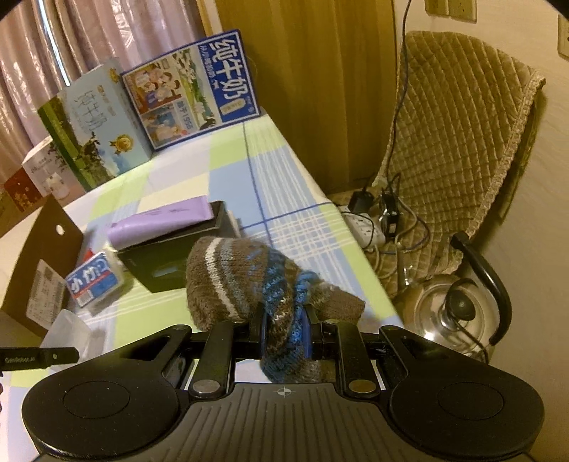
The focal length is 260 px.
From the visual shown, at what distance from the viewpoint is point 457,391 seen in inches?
1.88

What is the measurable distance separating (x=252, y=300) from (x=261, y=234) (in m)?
0.22

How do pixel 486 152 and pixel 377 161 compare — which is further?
pixel 377 161

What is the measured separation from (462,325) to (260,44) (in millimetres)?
744

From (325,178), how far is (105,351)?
83.5 cm

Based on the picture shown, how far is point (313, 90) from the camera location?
667 millimetres

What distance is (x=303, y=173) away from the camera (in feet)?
1.33

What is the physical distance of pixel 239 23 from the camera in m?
0.48

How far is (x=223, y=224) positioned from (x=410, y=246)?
0.58 meters

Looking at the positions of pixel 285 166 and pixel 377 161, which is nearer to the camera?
pixel 285 166

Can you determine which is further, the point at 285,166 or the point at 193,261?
the point at 285,166

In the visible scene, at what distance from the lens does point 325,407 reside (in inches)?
1.99

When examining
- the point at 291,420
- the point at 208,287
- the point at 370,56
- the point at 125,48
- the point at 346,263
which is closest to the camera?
the point at 291,420

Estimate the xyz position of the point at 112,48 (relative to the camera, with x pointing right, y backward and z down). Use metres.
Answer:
(-0.903, -0.881, -1.042)

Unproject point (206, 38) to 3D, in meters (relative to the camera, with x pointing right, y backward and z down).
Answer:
(-0.163, -0.416, -0.438)

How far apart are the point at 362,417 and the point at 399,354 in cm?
2.8

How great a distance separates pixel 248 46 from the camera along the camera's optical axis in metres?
0.53

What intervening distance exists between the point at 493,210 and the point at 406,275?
333 millimetres

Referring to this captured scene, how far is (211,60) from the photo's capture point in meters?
0.46

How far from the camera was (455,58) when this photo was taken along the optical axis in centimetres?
38.9

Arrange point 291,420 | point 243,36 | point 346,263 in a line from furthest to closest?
1. point 243,36
2. point 346,263
3. point 291,420

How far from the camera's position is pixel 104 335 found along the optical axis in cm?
27.5

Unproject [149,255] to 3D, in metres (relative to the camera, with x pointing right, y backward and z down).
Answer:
(-0.142, -0.257, 0.010)
